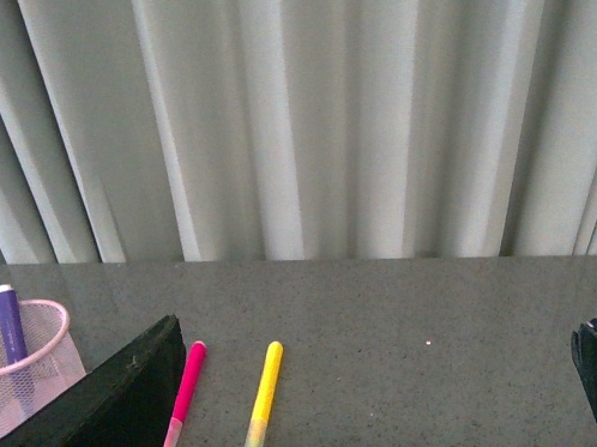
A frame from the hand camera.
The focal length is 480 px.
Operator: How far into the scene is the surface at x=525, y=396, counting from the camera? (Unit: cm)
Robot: 43.0cm.
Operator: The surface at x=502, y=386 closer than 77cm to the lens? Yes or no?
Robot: yes
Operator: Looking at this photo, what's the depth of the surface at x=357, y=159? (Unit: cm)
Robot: That's 63.9cm.
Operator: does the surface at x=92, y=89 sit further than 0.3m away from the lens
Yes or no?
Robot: yes
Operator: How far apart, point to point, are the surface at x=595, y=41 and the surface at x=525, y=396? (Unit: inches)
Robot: 14.7in or so.
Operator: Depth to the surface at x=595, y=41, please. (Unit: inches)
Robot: About 19.0in from the camera.
